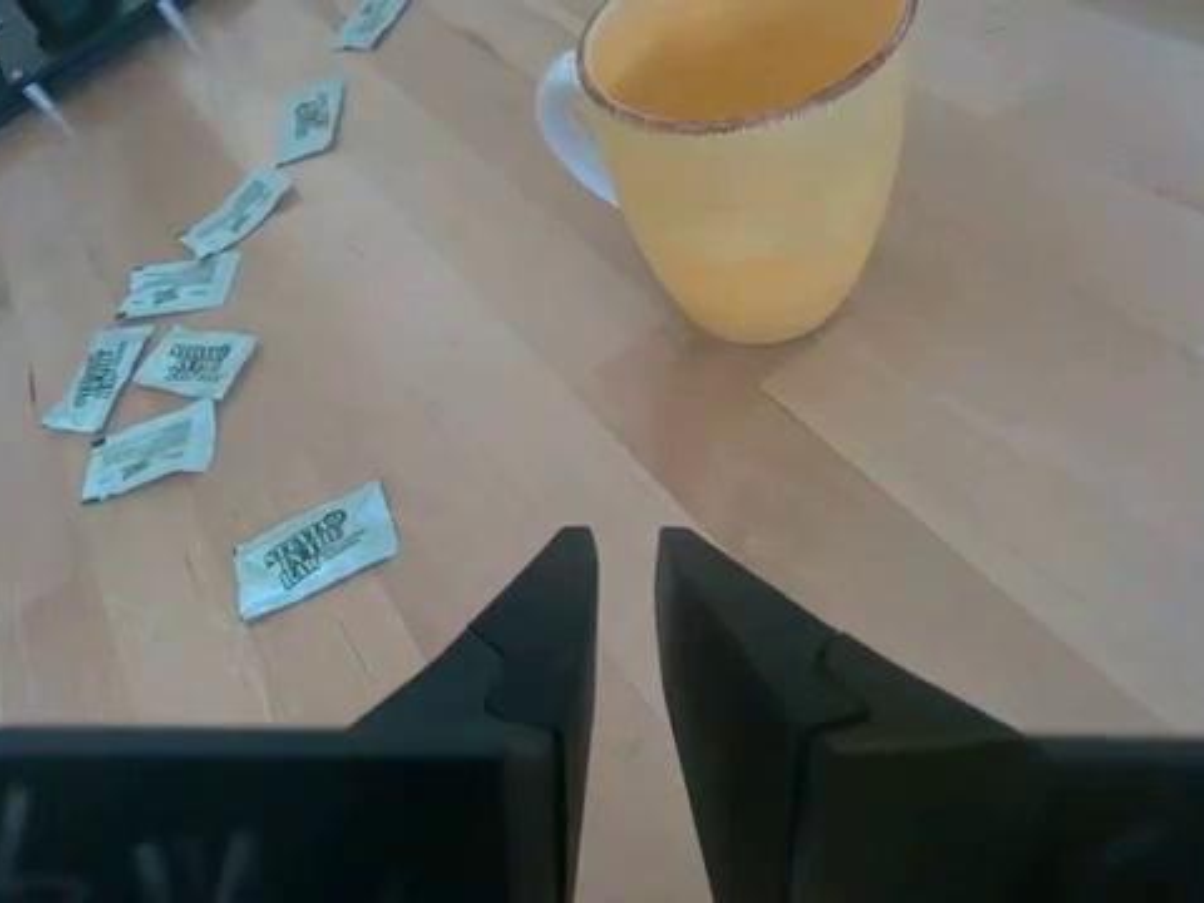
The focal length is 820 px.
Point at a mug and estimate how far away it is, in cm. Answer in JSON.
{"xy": [703, 174], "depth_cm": 20.7}
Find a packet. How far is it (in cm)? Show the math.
Pixel: (334, 540)
Edge pixels: (239, 587), (390, 514)
Apparent size = √((390 - 239)² + (587 - 514)²) = 168 px
Real size ≈ 6.0 cm
Depth = focal length × real size / apparent size = 820 × 6.0 / 168 = 29.3 cm
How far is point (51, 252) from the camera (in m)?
0.45
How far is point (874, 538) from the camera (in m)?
0.24
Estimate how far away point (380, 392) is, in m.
0.32
